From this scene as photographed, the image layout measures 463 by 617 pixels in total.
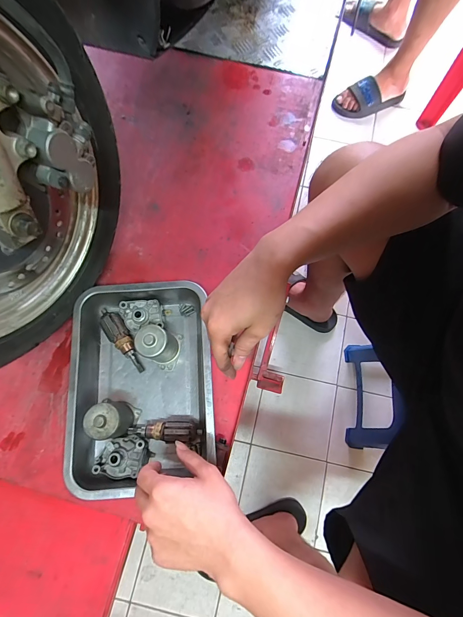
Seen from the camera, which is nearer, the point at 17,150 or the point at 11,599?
the point at 17,150

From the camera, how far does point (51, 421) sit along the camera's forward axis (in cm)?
47.0

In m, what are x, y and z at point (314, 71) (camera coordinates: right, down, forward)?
(0.176, -0.492, 0.658)

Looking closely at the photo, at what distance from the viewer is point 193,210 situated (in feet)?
1.904

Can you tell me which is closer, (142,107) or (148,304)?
(148,304)

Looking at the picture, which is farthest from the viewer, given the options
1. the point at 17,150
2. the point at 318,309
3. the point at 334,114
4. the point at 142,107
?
the point at 334,114

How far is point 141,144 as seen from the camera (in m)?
0.623

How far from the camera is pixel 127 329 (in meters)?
0.488

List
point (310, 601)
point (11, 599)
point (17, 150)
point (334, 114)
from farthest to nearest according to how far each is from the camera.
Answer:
point (334, 114), point (11, 599), point (17, 150), point (310, 601)

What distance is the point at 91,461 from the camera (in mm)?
436

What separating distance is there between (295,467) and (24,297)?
2.230ft

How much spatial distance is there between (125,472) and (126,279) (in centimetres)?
31.5

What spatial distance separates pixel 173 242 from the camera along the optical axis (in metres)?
0.561

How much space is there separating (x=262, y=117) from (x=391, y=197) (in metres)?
0.429

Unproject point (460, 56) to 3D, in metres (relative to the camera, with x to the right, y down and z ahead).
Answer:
(0.662, -0.723, 0.898)

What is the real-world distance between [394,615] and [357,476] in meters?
0.552

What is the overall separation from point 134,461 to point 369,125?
3.830 ft

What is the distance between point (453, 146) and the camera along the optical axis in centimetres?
29.9

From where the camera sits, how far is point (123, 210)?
1.880 feet

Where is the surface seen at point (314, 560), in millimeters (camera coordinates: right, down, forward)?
(132, 399, 443)

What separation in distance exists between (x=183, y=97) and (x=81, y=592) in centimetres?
87.5

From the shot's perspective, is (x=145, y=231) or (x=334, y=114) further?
(x=334, y=114)

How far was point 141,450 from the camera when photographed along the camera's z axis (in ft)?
1.416
